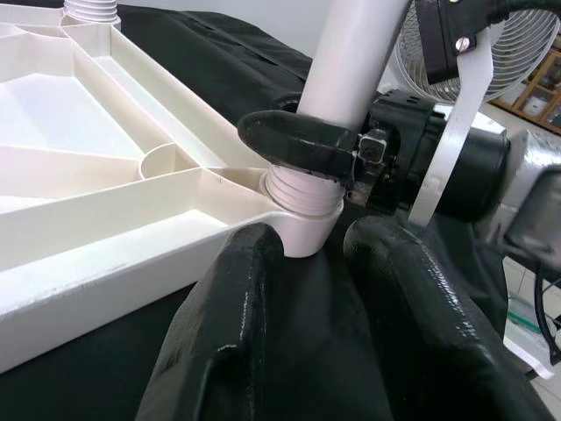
Compute the depth of the spot at pixel x=503, y=149 in camera coordinates. [meters] Answer: 0.157m.
Which of the spot at pixel x=495, y=217 and the spot at pixel x=141, y=62 is at the front, depth-wise? Answer: The spot at pixel x=495, y=217.
Which one is farther, camera-wise: the spot at pixel x=422, y=293 or the spot at pixel x=183, y=221? Answer: The spot at pixel x=183, y=221.
Estimate the real-world distance between the spot at pixel x=503, y=149 and the spot at pixel x=422, y=293. [meters] Answer: 0.127m.
Which sits in front relative to the camera, the spot at pixel x=84, y=64 or the spot at pixel x=30, y=362? Answer: The spot at pixel x=30, y=362.
